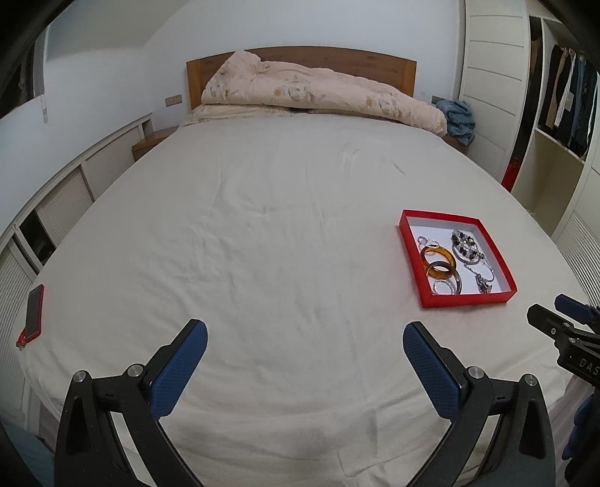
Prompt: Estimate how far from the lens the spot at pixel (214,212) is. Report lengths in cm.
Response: 45.4 cm

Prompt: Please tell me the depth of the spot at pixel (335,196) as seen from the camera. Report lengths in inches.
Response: 19.5 in

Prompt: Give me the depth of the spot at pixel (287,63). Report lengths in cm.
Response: 117.9 cm

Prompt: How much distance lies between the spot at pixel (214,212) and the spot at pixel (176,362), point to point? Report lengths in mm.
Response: 426 mm

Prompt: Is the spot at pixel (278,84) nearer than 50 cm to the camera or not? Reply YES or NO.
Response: NO

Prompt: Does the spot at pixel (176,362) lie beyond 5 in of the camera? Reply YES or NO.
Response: NO

